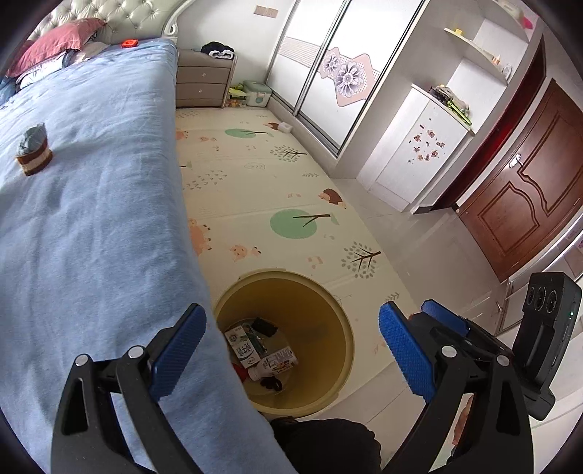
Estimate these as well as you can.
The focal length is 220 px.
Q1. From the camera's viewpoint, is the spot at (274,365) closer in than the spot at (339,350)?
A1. no

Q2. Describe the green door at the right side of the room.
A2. The door at the right isn't green; it is reddish-brown with carved panels.

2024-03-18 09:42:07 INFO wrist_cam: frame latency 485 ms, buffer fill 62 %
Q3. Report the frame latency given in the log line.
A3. The log line gives a frame latency of 485 ms.

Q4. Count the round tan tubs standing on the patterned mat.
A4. One tub

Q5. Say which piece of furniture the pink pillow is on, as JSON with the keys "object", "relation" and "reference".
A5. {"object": "pink pillow", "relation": "on", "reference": "bed"}

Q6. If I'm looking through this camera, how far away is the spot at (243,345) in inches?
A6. Roughly 22.0 inches from the viewpoint.

